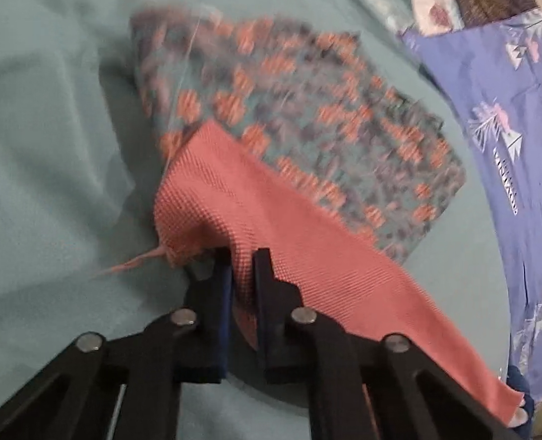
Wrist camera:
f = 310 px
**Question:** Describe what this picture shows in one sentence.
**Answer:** A black gripper pinches a coral-red piece of fabric above a grey-green surface, with a floral-patterned cloth behind it and a purple printed cloth off to the right.

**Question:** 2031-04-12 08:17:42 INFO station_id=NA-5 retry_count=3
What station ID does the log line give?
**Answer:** NA-5

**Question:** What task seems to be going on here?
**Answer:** Handling or sorting pieces of fabric

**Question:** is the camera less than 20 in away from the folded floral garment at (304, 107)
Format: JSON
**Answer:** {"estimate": true}

